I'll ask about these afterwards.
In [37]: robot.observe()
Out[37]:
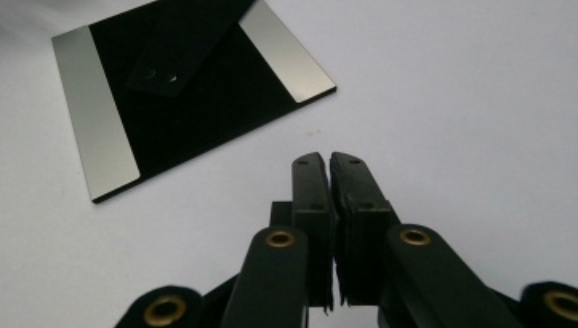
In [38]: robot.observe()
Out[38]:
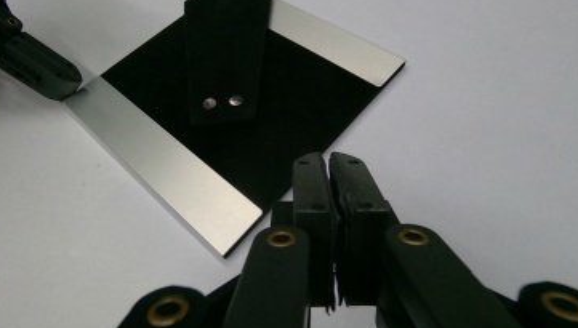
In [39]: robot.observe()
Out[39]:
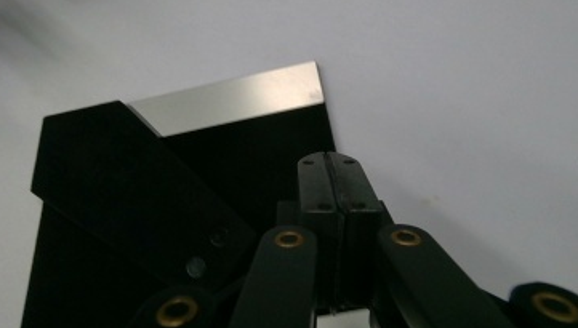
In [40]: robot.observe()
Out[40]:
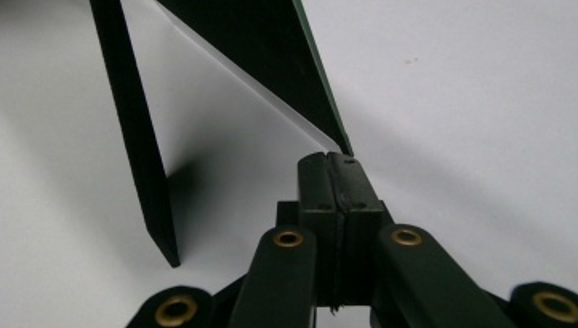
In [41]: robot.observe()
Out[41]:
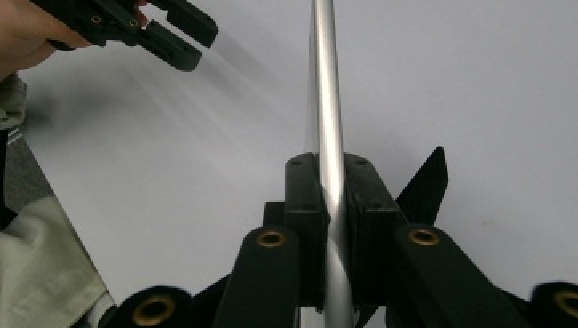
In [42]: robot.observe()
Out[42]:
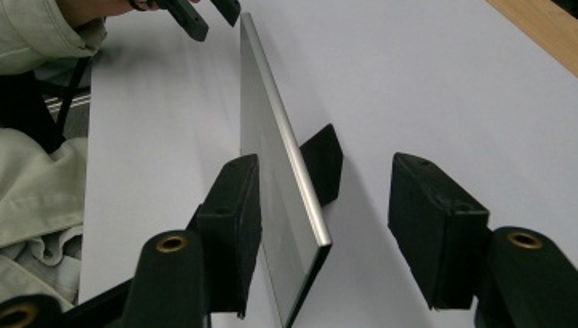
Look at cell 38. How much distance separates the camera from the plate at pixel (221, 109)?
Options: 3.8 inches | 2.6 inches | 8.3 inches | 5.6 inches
8.3 inches
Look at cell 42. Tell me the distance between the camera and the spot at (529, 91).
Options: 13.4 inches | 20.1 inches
13.4 inches
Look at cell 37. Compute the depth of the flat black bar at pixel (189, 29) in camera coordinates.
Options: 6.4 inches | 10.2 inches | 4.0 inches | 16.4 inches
10.2 inches
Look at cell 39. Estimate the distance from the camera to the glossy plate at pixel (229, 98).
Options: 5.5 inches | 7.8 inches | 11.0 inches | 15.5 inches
7.8 inches
